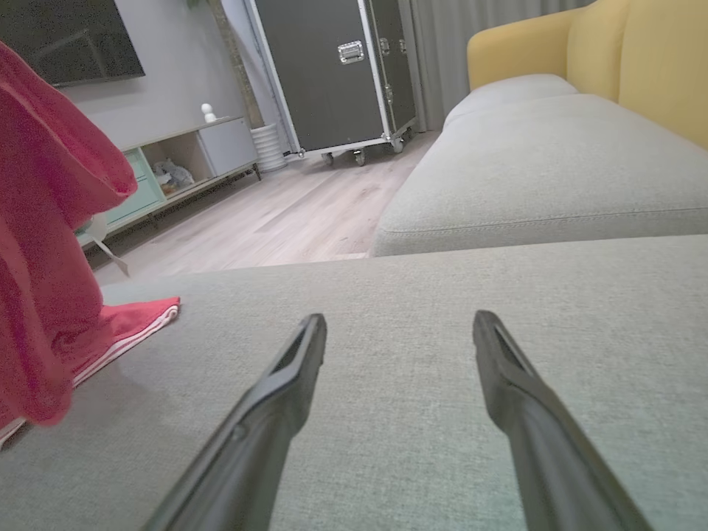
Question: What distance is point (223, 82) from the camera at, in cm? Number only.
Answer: 322.6

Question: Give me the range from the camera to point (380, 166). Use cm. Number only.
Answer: 252.9

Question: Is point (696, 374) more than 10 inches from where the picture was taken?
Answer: no

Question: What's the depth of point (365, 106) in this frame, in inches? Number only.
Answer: 96.9

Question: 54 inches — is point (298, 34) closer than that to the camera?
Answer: no

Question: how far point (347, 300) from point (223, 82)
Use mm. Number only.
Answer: 3466

